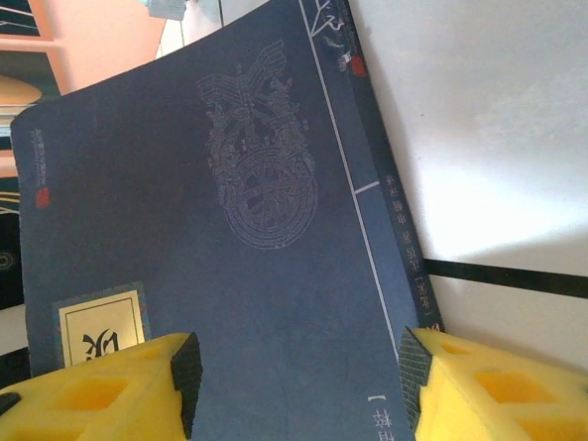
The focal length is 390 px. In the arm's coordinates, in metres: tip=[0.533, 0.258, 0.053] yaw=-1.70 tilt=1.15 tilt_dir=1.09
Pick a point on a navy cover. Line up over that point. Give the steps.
Navy cover: at (222, 213)
Spot straight below the gripper: (391, 327)
Error right in the picture ≈ -0.056 m
Error up in the picture ≈ 0.026 m
Picture right, in the arm's axes = (cos(yaw), sin(yaw)) = (cos(-1.70), sin(-1.70)) = (-0.129, -0.992)
Picture up, in the arm's axes = (-sin(yaw), cos(yaw)) = (0.992, -0.129)
Move = error right × picture right + error up × picture up = -0.056 × (-0.129, -0.992) + 0.026 × (0.992, -0.129) = (0.033, 0.052) m
New position = tip + move = (0.533, 0.258) + (0.033, 0.052) = (0.566, 0.310) m
Distance to move = √(0.033² + 0.052²) = 0.062 m
Lined up already (within 0.02 m)? 0.062 ≥ 0.02, so no
